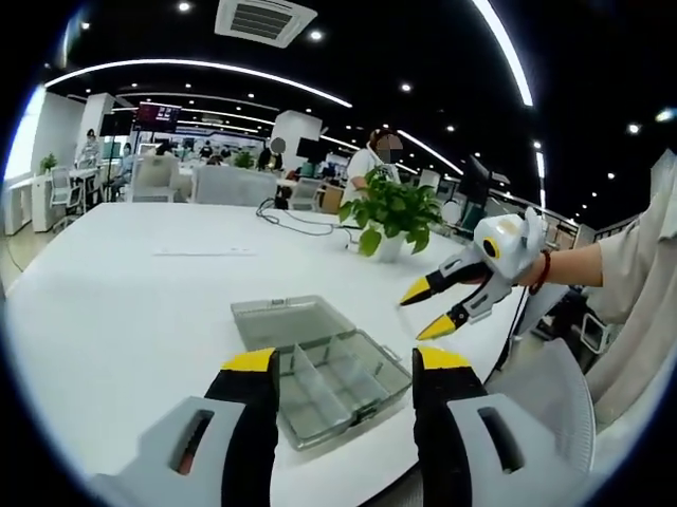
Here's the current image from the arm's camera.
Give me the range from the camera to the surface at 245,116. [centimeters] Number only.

503.6

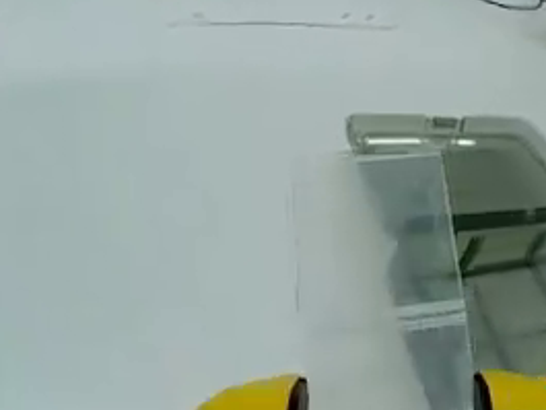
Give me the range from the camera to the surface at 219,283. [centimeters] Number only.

24.6

